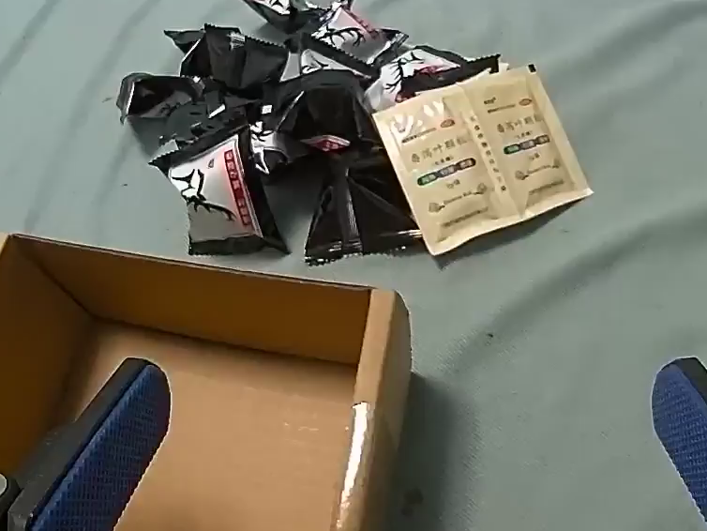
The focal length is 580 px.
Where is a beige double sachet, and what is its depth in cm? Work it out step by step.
Position in the image: (484, 158)
Opposite edges: (455, 85), (511, 226)
Size in the image = √((511 − 455)² + (226 − 85)²) = 152 px
Physical size ≈ 7.8 cm
Distance from the camera = focal length × physical size / size in the image = 580 × 7.8 / 152 = 29.8 cm
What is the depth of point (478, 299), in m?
0.261
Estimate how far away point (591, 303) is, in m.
0.254
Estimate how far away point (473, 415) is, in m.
0.227
